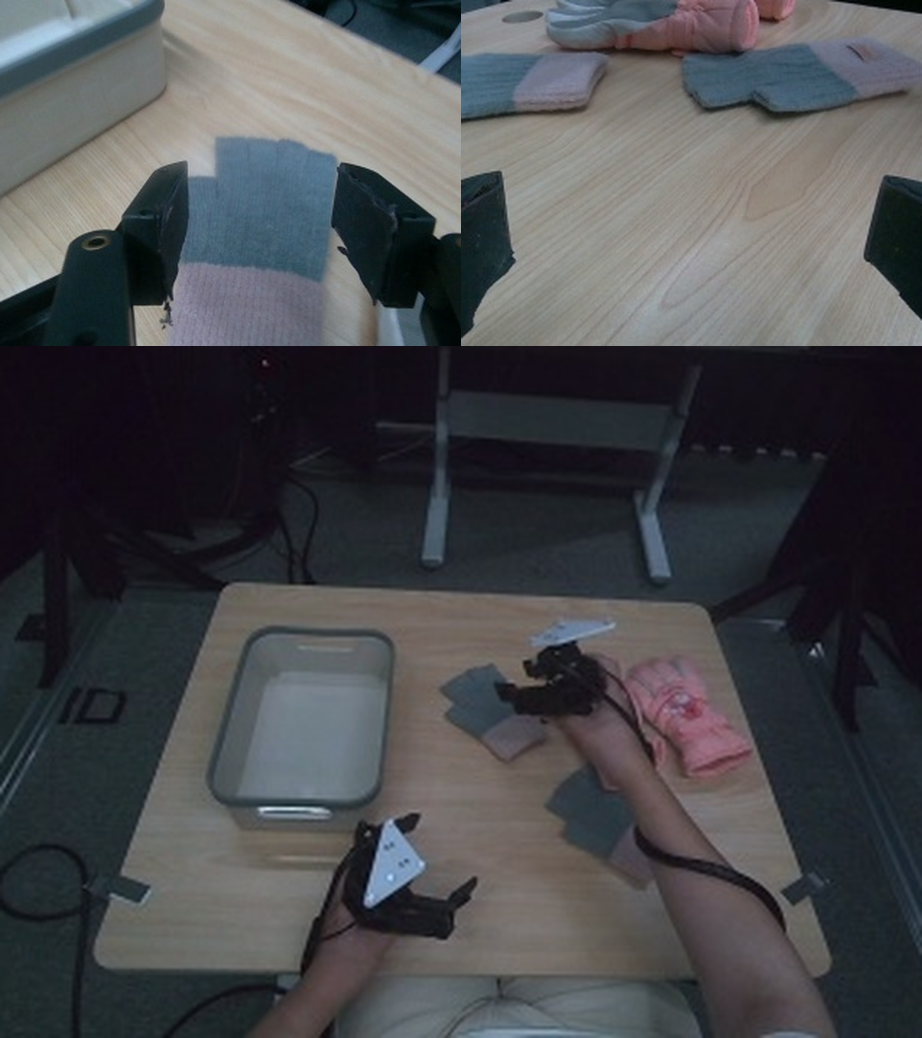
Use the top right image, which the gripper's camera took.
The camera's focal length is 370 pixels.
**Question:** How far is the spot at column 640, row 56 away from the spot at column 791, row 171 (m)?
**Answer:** 0.190 meters

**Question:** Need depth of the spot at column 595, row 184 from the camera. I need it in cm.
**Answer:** 19.5 centimeters

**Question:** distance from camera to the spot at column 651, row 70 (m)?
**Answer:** 0.306 meters

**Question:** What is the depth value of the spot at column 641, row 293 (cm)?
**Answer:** 14.4 centimeters

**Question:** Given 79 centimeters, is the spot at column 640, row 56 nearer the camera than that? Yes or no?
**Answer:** Yes

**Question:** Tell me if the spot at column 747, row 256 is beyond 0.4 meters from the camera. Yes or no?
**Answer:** No

